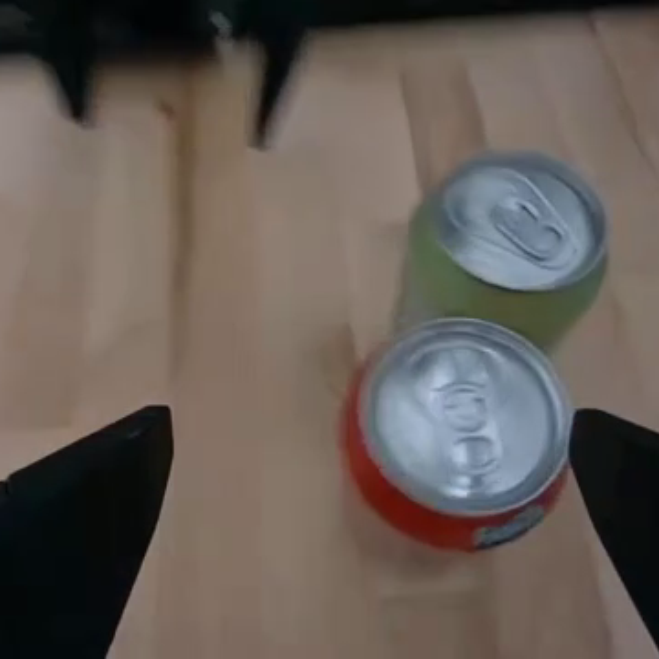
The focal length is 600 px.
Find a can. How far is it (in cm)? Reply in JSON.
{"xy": [456, 421], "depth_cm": 15.7}
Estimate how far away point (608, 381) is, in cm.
28.8
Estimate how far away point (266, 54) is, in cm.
18.4
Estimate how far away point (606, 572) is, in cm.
25.1
